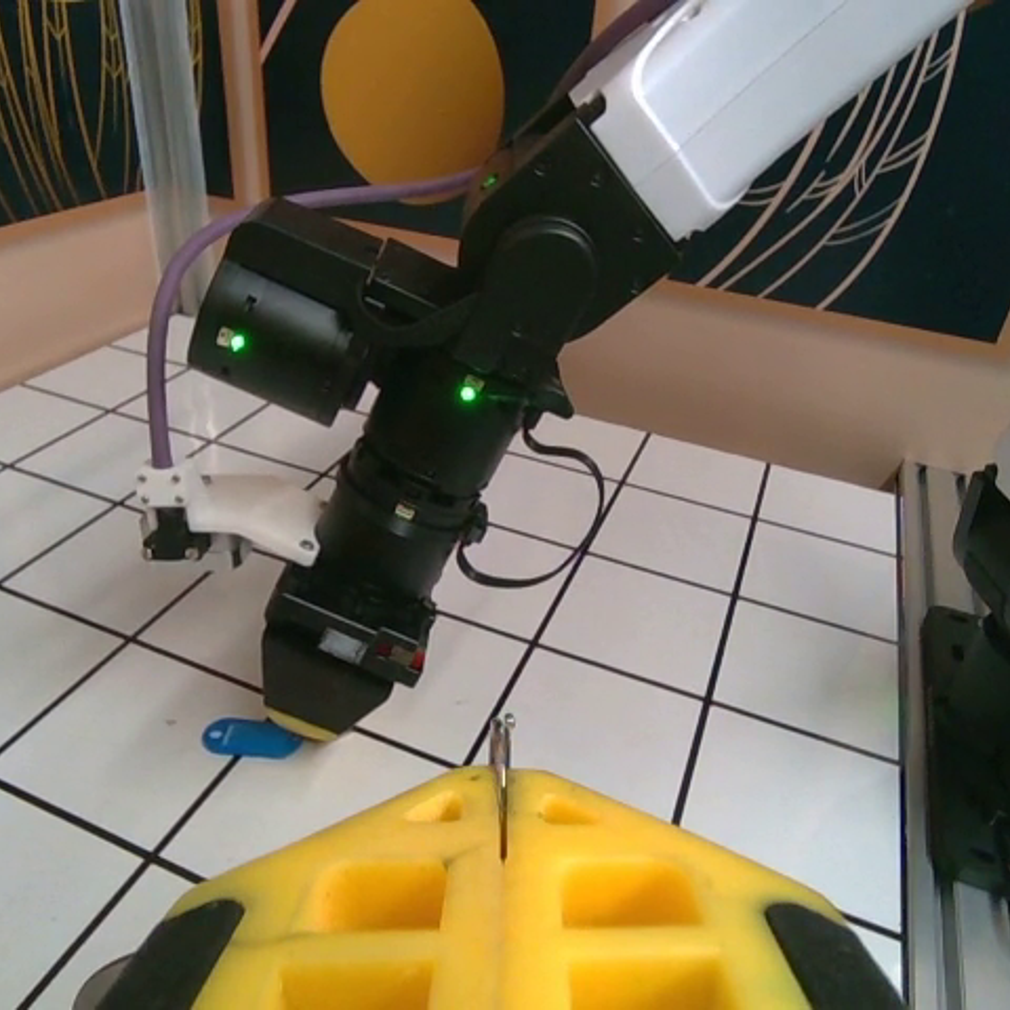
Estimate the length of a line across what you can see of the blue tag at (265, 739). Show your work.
Real span ≈ 4.7 cm
Opposite edges: (205, 734), (301, 743)
Span in the image = sqrt((301 - 205)^2 + (743 - 734)^2) = 96 px
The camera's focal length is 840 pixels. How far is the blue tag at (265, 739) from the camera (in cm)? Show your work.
Distance from the camera = focal length * real span / span in the image = 840 * 4.7 / 96 = 41.1 cm
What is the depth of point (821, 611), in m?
0.522
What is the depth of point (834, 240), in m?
0.643
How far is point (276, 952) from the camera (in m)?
0.059
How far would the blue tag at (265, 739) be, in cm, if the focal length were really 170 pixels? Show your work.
Distance from the camera = focal length * real span / span in the image = 170 * 4.7 / 96 = 8.3 cm
